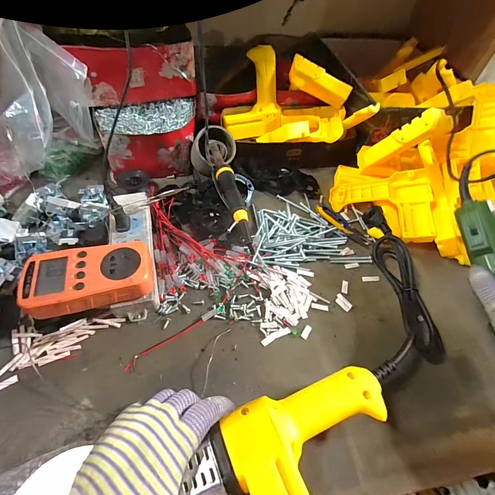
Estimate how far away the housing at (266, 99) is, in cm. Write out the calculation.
Endpoints: (249, 50), (258, 138)
Physical size ≈ 16.2 cm
Apparent size = √((258 − 249)² + (138 − 50)²) = 88 px
Focal length ≈ 290 px
Distance from the camera = focal length × physical size / apparent size = 290 × 16.2 / 88 = 53.4 cm
